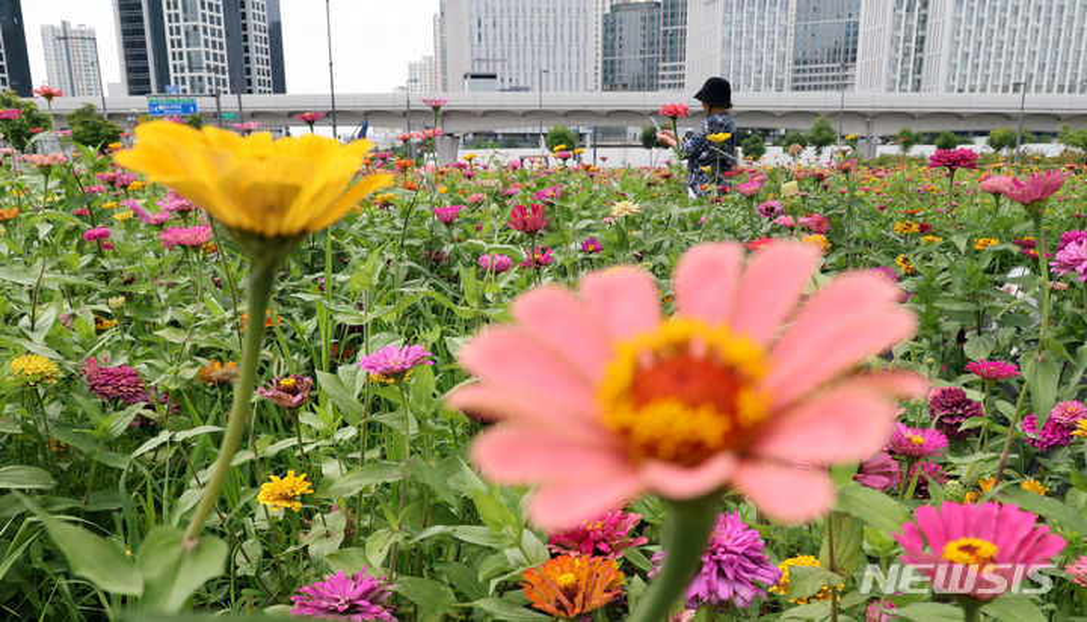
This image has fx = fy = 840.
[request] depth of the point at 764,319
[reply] About 6.3in.
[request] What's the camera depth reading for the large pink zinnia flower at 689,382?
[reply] About 5.9in.
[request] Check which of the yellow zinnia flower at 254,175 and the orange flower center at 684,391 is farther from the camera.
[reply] The yellow zinnia flower.
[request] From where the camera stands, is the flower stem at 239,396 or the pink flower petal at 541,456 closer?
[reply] The pink flower petal.
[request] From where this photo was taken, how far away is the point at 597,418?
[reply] About 5.8in.
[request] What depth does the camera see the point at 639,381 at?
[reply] About 5.9in.
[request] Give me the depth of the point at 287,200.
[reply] About 7.1in.
